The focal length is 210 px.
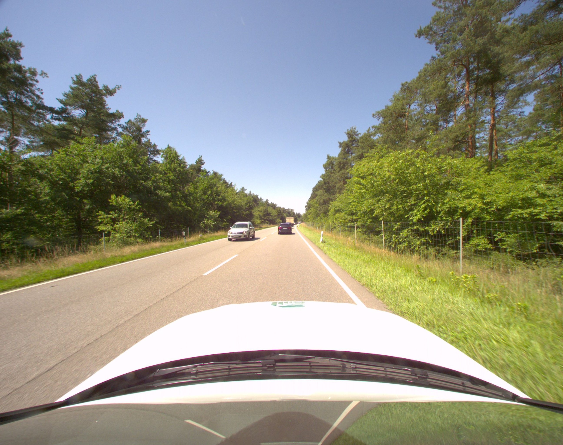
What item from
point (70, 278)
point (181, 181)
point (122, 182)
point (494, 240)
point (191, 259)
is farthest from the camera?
point (181, 181)

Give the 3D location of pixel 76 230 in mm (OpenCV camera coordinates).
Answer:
(-23053, 1047, 23244)

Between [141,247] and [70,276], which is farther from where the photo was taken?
[141,247]

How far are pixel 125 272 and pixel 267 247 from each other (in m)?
7.41

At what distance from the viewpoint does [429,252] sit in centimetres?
1148

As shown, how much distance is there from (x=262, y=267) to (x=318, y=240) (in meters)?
9.46

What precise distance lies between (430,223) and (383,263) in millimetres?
6851

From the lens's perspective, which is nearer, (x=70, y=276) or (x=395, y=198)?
(x=70, y=276)

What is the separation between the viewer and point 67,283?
5598 millimetres

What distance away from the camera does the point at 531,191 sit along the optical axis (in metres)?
8.35

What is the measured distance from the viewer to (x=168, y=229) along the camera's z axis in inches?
1021

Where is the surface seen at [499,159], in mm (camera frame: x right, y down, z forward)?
(14667, -4196, 14464)

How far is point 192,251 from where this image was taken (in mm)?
11503

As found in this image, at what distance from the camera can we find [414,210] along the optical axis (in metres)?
12.1

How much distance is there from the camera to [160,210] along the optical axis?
73.4 ft

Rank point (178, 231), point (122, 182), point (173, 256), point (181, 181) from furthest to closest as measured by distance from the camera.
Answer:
point (181, 181)
point (178, 231)
point (122, 182)
point (173, 256)

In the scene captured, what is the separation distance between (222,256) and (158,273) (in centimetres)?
329

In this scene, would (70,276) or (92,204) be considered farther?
(92,204)

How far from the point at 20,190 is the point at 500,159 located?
32.9m

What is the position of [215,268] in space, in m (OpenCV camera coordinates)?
(-2.39, 1.58, 7.16)

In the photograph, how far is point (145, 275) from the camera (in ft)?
20.5

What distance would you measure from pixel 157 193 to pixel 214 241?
849 centimetres

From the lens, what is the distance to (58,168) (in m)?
16.7
